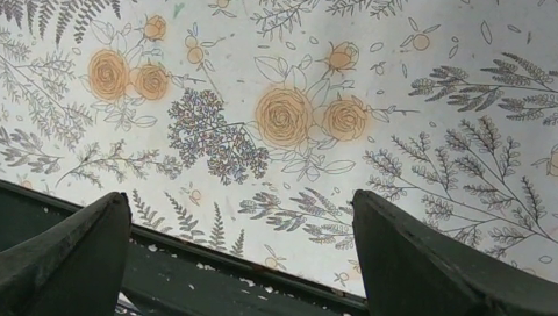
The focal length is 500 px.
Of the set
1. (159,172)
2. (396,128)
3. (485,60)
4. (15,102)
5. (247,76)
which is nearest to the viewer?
(485,60)

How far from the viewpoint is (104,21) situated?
14.66 inches

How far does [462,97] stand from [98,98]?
265 mm

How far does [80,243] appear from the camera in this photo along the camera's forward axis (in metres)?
0.10

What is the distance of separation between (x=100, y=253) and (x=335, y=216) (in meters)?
0.23

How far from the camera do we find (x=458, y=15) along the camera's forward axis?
0.944 ft

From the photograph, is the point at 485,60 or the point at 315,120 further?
the point at 315,120

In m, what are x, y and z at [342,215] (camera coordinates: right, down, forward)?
(0.041, 0.037, 0.334)

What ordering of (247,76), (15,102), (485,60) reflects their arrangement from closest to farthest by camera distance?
1. (485,60)
2. (247,76)
3. (15,102)

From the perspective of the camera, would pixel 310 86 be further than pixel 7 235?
No

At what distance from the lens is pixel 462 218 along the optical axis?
30.8 cm

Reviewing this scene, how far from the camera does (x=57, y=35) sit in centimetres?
39.1

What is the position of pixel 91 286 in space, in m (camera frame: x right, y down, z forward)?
(-0.042, 0.029, 0.110)

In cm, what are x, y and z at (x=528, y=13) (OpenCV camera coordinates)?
(13.3, -7.8, 27.5)

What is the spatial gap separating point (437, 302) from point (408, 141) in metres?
0.23

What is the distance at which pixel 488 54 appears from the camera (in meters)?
0.29

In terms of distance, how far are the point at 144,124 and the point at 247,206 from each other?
0.10 meters

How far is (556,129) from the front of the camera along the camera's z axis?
28.2cm

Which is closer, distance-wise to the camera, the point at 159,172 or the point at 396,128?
the point at 396,128

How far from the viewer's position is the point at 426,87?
30.1 centimetres

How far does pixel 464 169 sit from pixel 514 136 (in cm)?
3.2

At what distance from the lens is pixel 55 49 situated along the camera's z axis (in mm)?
394

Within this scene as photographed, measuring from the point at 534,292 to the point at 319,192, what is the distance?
261 mm
